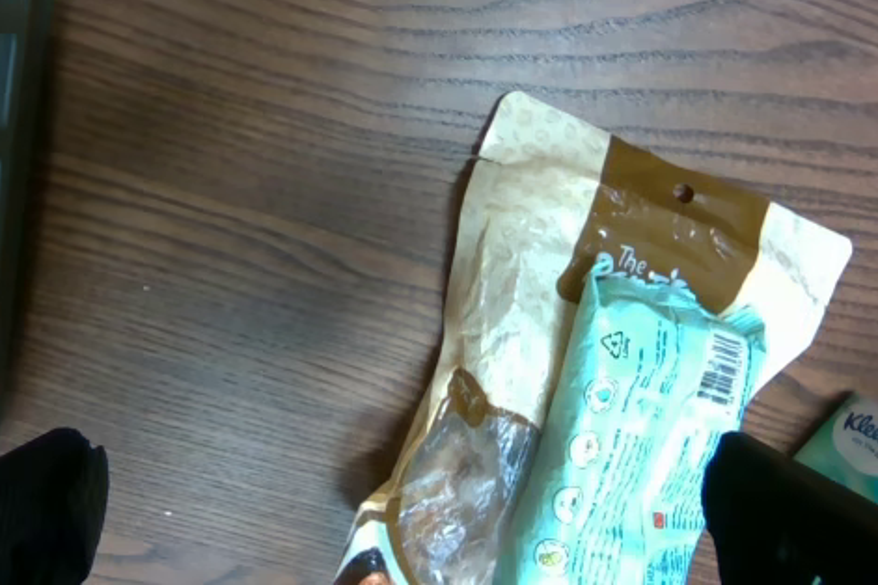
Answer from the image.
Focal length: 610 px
Question: Test item: indicate whether the brown snack bag near (578, 205) is located left or right of the gripper. Tell me briefly.
Answer: Right, judging by the image.

Question: From the wrist camera, does the teal tissue packet near (662, 367) show up left or right of the gripper? Tell me briefly.
Answer: That's right.

Question: How far forward, along the gripper's axis, is the brown snack bag near (578, 205) from the tips of the jaws, in metres? Tell me briefly.
Answer: 0.129 meters from the fingertips.

